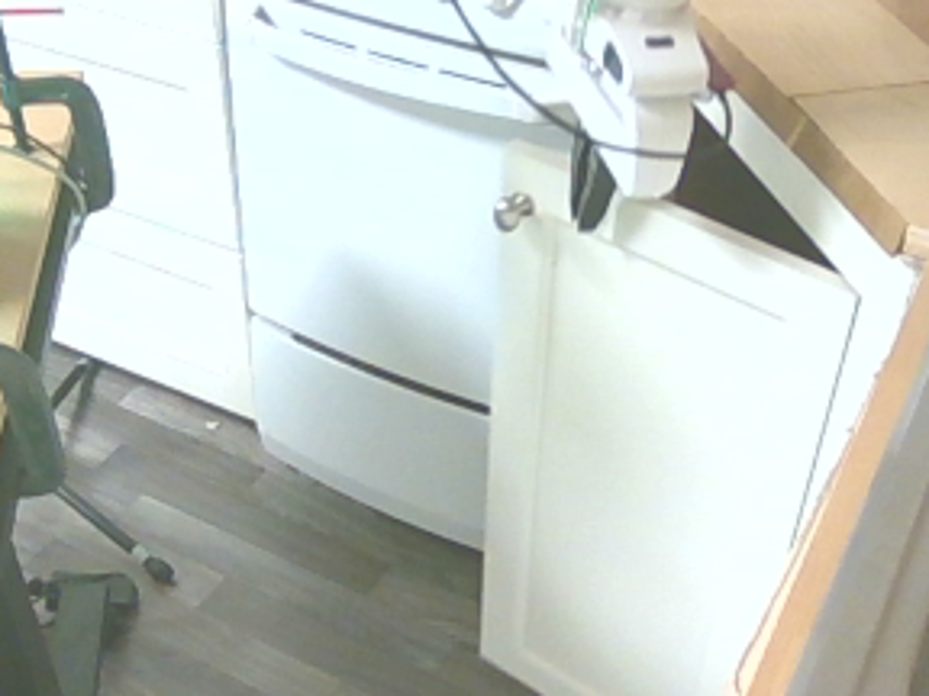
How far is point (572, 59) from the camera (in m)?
0.992
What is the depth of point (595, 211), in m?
1.032
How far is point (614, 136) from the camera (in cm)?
92.9
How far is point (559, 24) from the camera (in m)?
1.011
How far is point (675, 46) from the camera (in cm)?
88.3
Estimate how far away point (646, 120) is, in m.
0.879
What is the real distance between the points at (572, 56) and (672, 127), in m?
0.142
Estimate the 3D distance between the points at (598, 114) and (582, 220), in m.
0.113
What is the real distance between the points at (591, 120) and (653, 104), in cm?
9.2
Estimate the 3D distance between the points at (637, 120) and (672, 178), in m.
0.057
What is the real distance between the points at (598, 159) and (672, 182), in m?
0.089
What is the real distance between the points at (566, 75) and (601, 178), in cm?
8.7
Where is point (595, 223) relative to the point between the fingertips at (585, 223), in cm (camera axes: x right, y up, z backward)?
0.7, 0.0, 0.7
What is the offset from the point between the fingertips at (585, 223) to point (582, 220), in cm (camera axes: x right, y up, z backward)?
-0.4, 0.2, 1.5
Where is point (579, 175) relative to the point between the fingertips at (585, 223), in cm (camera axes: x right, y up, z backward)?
-0.7, 3.7, 3.0
